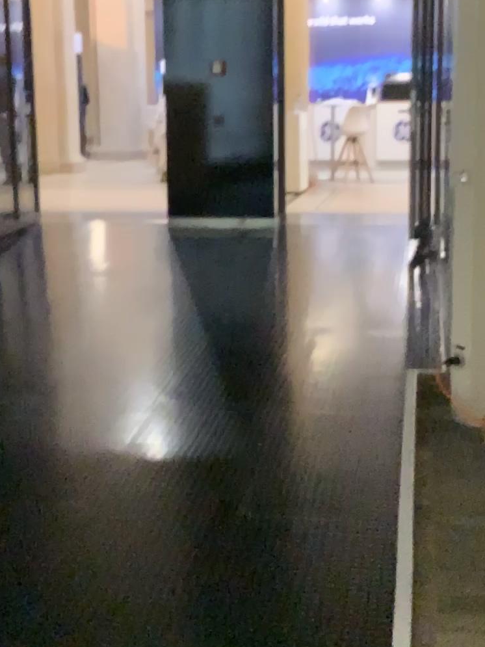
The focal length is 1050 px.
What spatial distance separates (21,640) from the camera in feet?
10.3

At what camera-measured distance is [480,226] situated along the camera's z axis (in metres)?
4.90

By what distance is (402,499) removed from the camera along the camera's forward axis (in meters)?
4.05

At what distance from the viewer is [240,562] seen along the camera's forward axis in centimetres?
351

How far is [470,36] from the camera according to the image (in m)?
4.77

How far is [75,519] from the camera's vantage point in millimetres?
3864

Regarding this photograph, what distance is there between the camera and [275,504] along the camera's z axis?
3.95 meters

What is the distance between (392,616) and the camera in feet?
10.6
